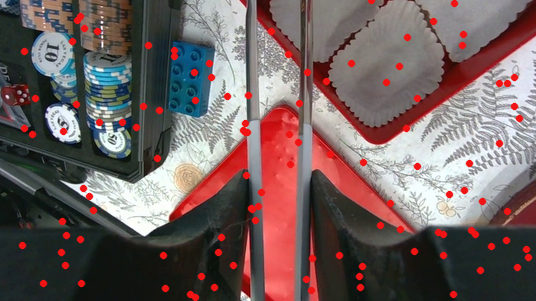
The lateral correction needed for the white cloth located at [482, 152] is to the right.
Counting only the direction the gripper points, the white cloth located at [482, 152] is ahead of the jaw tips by 0.070 m.
